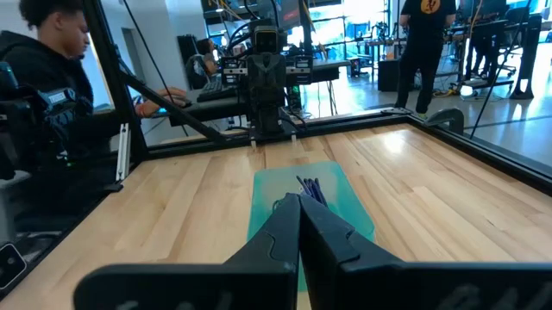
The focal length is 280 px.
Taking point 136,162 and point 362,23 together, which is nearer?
point 136,162

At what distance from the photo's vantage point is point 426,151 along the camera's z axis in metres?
0.563

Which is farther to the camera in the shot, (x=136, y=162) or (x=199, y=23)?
(x=199, y=23)

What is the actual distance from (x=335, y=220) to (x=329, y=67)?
1.044m

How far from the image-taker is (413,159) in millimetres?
534

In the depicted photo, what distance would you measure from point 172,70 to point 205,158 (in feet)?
11.551

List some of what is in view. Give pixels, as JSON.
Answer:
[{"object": "person", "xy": [47, 77]}]

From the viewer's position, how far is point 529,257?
0.946 feet

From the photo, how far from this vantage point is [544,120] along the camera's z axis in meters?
2.583

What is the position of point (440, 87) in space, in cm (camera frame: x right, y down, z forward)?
(233.3, -97.8, 389.0)

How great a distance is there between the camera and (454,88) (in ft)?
12.201

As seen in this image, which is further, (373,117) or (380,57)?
(380,57)

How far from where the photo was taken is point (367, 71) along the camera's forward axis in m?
4.423

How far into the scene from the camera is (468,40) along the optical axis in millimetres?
3548

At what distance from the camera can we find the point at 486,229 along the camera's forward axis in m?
0.334

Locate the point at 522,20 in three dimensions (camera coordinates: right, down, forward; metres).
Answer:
(2.781, -1.536, 3.101)

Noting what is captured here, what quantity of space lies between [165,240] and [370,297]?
40.7 centimetres

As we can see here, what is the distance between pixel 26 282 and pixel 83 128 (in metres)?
0.510
